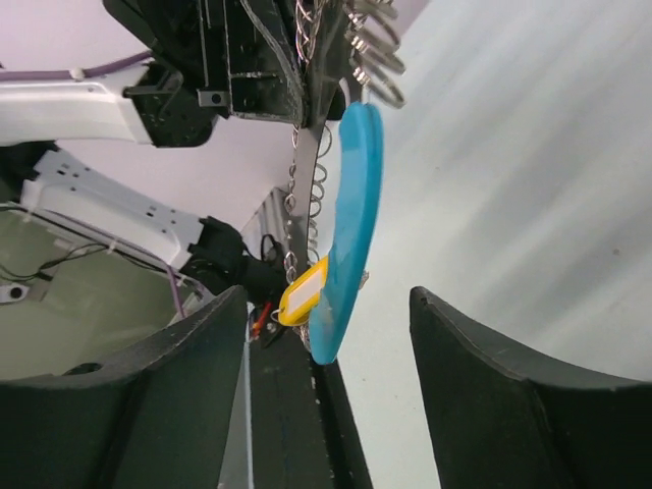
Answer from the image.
Which of the spot at pixel 234,467 and the spot at pixel 566,447 is at the front, depth-wise?
spot at pixel 566,447
Could you estimate how far the spot at pixel 470,42 is from the camera? Give it in centimetres. Just the number.
51.7
Work out how far the spot at pixel 189,156 is from the spot at pixel 566,447. Give it in centimetres. Just the number.
82.8
